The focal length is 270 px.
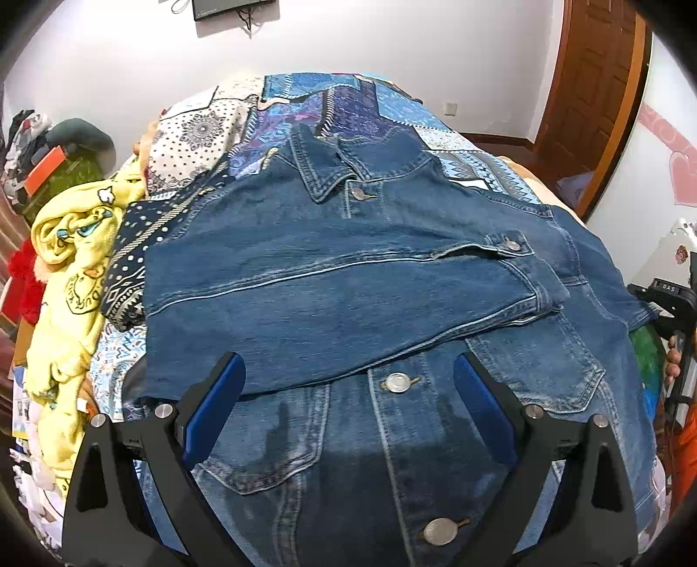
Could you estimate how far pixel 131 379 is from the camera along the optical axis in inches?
8.19

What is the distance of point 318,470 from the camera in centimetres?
12.4

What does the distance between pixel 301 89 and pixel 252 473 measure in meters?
0.72

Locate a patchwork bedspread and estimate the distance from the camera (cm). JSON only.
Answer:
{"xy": [349, 105], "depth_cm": 47.4}

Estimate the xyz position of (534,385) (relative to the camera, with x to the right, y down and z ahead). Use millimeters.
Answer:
(128, 71, 141)

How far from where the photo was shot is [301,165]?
10.58 inches

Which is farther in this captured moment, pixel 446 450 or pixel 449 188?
pixel 449 188

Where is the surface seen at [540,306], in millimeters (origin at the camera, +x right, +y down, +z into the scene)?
(167, 22, 188)

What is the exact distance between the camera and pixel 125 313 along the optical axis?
0.24 m

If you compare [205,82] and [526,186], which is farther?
[205,82]

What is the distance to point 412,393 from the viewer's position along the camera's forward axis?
155 mm

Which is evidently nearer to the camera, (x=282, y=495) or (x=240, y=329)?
(x=282, y=495)

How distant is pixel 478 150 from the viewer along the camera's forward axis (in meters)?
0.44

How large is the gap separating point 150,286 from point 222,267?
0.10 meters

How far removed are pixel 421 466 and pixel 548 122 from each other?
2279 millimetres

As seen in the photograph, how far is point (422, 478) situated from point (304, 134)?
0.33 m

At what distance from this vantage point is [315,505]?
106 millimetres

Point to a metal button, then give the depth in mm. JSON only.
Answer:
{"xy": [397, 382], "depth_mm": 163}

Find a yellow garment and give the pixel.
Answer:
(69, 271)

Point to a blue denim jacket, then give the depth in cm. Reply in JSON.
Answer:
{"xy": [392, 271], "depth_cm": 22.8}

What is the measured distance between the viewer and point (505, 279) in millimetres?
209
